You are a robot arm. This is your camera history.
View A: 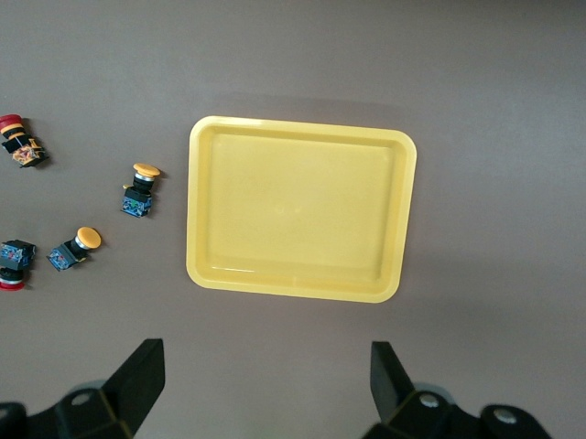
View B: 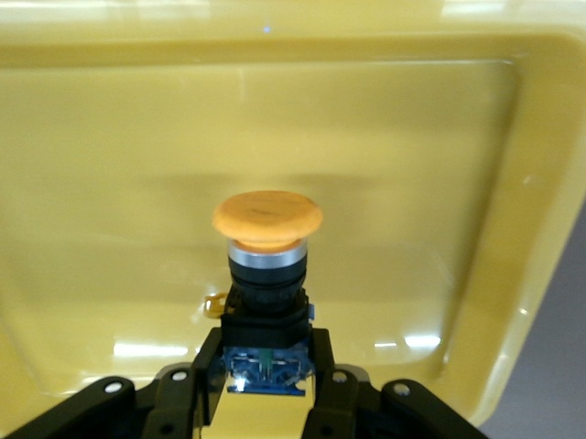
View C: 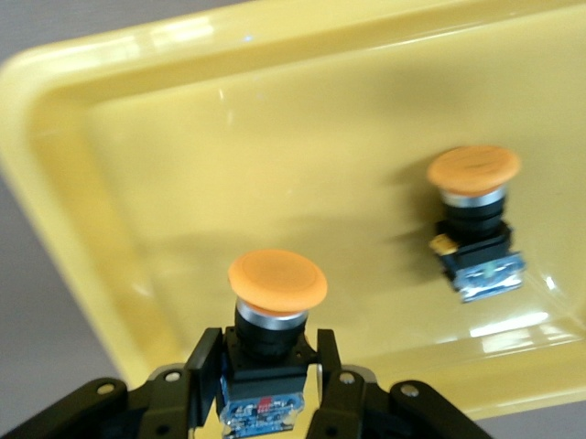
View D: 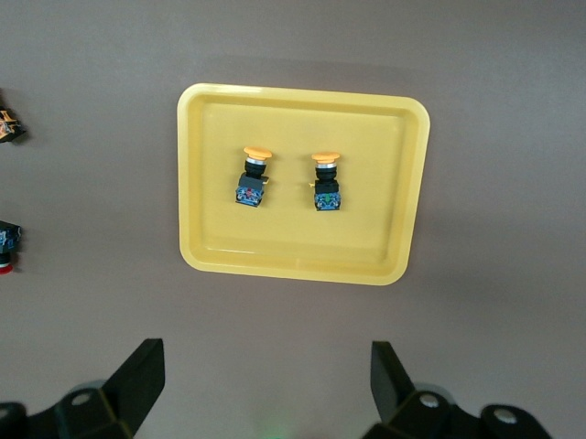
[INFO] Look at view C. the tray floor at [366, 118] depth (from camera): 0.180 metres
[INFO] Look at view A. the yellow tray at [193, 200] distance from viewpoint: 0.537 metres
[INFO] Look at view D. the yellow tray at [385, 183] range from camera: 0.512 metres
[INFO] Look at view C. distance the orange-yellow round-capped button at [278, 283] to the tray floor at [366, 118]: 0.100 metres
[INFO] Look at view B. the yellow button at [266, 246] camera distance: 0.129 metres
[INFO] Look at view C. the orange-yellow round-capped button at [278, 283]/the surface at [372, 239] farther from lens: the surface at [372, 239]
